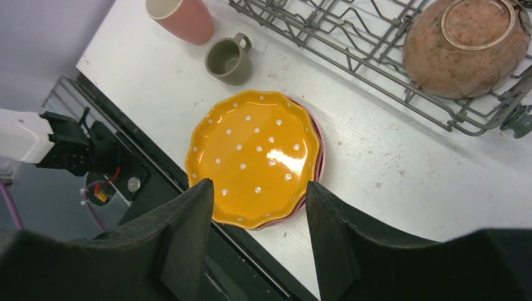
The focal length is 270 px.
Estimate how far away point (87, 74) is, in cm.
63.2
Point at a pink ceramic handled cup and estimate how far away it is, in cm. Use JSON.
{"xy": [182, 15], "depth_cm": 43.2}
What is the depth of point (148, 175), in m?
0.510
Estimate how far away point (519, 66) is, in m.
0.326
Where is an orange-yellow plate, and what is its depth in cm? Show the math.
Pixel: (253, 150)
Edges: (191, 184), (315, 133)
Span in the image = √((315 − 191)² + (184 − 133)²) = 134 px
Actual span ≈ 19.1 cm
Depth = focal length × actual span / span in the image = 270 × 19.1 / 134 = 38.5 cm
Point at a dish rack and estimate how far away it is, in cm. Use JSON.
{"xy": [349, 31], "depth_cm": 41.4}
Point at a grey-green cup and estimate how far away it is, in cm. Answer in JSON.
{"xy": [228, 61], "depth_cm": 47.6}
